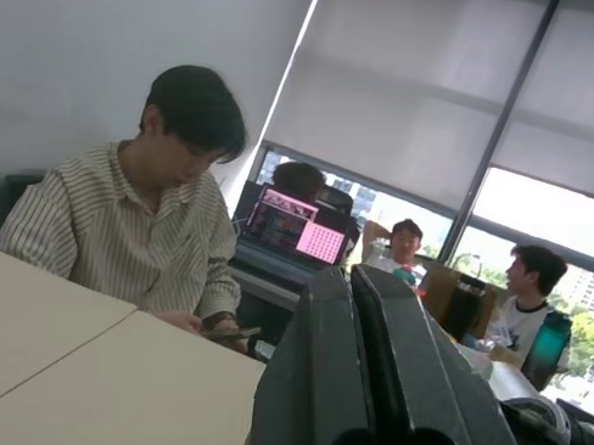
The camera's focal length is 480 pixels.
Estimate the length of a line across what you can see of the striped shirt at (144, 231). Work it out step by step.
Real size ~ 45.8 cm
Opposite edges: (25, 194), (229, 258)
Size in the image = sqrt((229 - 25)**2 + (258 - 194)**2) = 214 px
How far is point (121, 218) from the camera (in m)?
0.952
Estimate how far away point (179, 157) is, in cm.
93.2
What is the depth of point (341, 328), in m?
0.071
